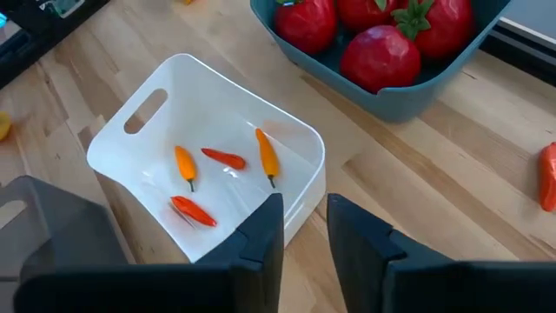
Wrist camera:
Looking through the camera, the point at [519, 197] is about 22.6cm away.
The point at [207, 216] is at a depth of 28.1cm.
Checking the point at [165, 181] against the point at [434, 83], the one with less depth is the point at [434, 83].
